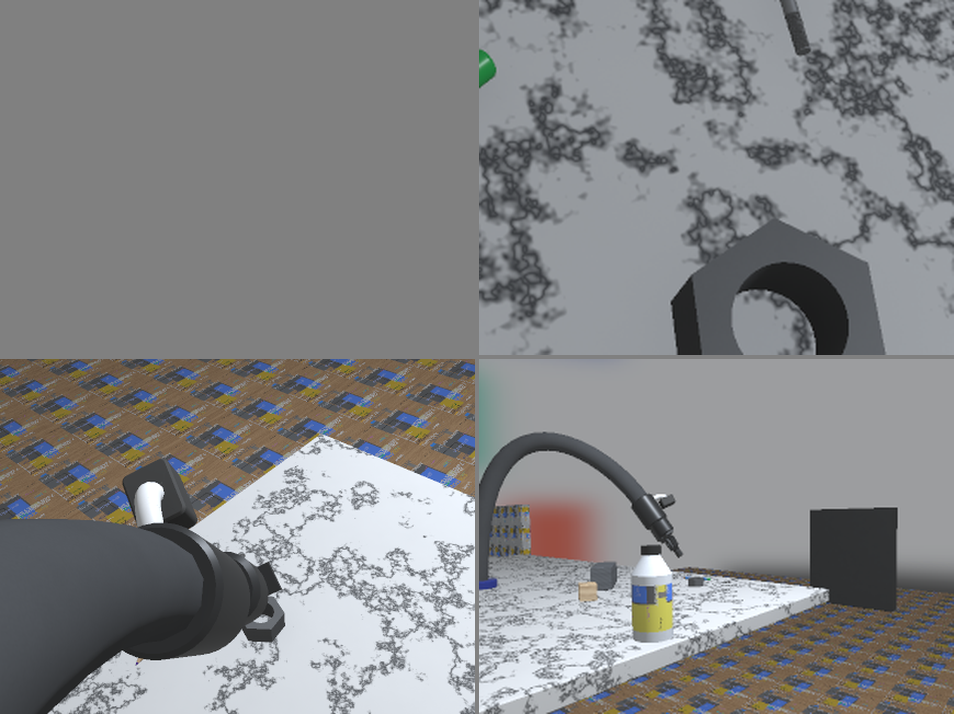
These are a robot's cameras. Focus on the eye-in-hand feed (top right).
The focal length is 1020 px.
The depth at the nut seen at x=804, y=283 is 21.8 centimeters.
In the real scene, the nut seen at x=804, y=283 and pixel x=609, y=193 are separated by 4.8 centimeters, point to point.
Pixel x=718, y=38 sits 25.0 centimeters from the camera.
The segment joining pixel x=920, y=295 and pixel x=740, y=152 has a length of 5.4 centimeters.
Pixel x=526, y=44 lies at roughly 23.7 centimeters from the camera.
From pixel x=765, y=140 to pixel x=526, y=44 it is 5.9 centimeters.
The distance from the camera to pixel x=740, y=152 is 24.0 centimeters.
Along the camera's viewing axis, pixel x=609, y=193 is 22.8 centimeters out.
